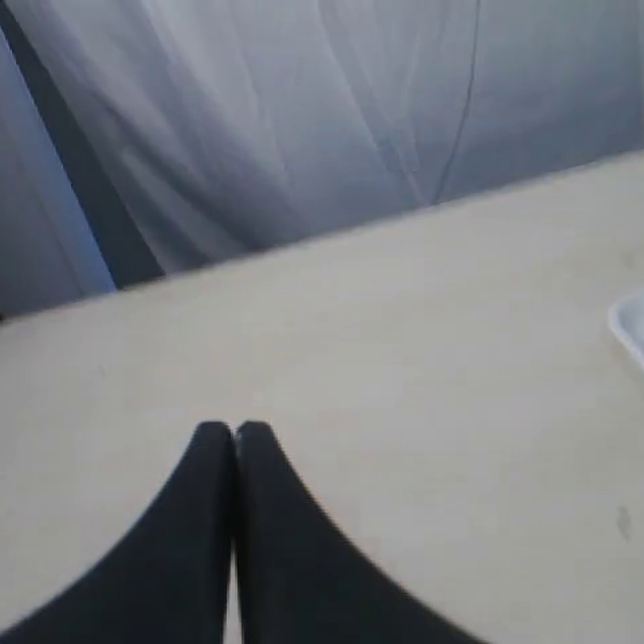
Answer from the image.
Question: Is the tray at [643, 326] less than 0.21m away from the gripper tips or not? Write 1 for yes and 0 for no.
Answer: 0

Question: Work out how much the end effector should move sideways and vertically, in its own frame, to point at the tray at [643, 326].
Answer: right: 0.263m; down: 0.098m

